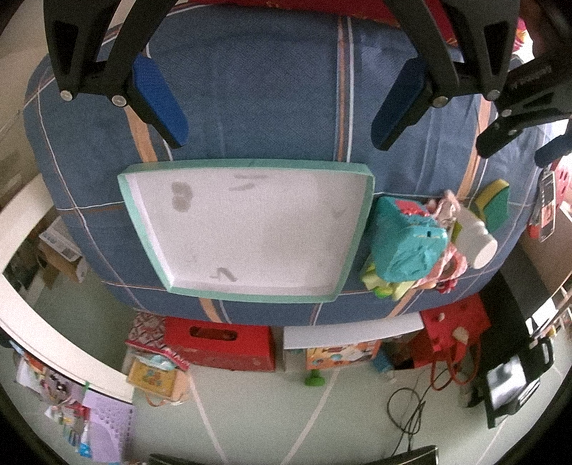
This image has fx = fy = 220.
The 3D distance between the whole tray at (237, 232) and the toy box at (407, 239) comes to 21.1 centimetres.
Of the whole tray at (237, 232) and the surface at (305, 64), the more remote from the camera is the whole tray at (237, 232).
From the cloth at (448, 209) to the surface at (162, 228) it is 41.5 centimetres.
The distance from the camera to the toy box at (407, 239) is 20.0 centimetres.
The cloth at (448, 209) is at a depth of 24.7 centimetres.
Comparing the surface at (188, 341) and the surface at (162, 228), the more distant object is the surface at (188, 341).
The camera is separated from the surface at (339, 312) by 44.3 centimetres.
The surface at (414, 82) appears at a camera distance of 5.9 centimetres.
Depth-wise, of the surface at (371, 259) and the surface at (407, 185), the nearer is the surface at (407, 185).
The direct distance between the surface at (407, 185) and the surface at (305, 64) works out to 19.1 centimetres.
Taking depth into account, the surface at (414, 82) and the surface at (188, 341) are 72.5 centimetres apart.
